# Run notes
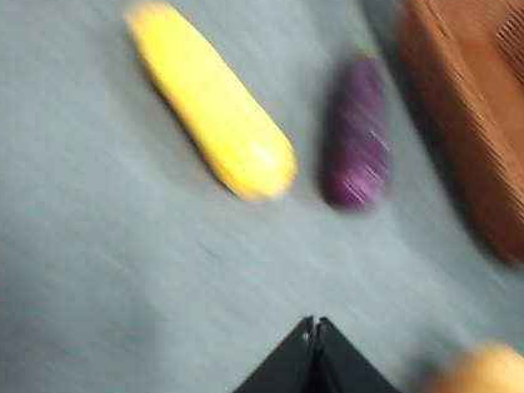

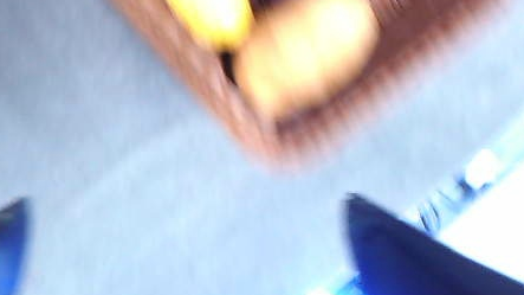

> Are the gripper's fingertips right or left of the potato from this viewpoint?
left
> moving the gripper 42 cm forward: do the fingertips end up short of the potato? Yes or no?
No.
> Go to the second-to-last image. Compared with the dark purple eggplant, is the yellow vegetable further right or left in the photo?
left
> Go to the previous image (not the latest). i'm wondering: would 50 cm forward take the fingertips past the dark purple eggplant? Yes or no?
Yes.
